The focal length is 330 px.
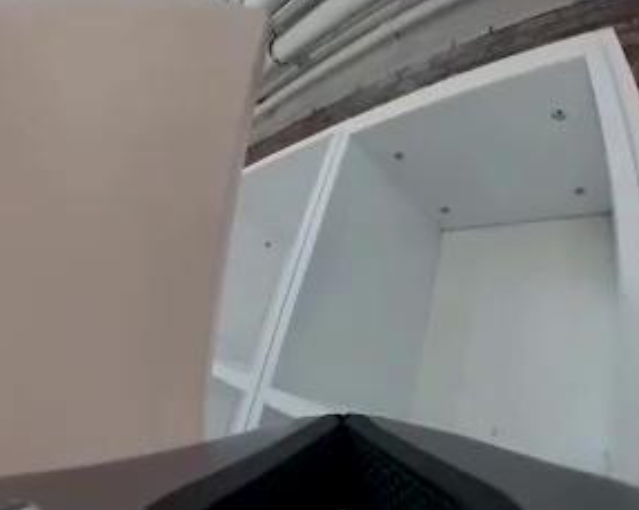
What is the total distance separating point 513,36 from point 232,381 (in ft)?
3.15

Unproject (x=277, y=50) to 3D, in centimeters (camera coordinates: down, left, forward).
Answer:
(-66.7, 14.7, 100.0)

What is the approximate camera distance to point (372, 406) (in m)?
0.39

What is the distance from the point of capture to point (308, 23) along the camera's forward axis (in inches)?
34.66

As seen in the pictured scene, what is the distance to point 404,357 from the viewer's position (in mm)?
439

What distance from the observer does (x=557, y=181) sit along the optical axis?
0.33m

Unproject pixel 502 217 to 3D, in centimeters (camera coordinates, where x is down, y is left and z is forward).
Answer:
(-5.3, -25.4, 42.8)

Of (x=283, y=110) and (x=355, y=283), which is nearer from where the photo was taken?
(x=355, y=283)

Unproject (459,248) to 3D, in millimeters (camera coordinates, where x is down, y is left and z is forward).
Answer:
(-10, -215, 490)

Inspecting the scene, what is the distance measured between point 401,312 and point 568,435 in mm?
253

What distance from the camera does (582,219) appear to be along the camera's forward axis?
36.7cm

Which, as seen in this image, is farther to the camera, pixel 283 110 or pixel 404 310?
pixel 283 110

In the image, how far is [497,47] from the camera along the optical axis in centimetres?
70.5

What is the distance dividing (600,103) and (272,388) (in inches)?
13.43

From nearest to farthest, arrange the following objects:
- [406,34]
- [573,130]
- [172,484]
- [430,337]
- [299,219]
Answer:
[172,484], [573,130], [430,337], [299,219], [406,34]

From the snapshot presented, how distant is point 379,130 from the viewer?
1.162ft

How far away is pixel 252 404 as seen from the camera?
0.29m

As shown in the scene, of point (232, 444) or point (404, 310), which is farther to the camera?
point (404, 310)

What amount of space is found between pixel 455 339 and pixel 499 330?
64 millimetres

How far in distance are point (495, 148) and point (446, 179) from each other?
0.09 metres

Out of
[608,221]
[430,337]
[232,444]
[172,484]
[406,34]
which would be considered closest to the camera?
[172,484]

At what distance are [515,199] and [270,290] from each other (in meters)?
0.57

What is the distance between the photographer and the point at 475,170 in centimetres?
36.0
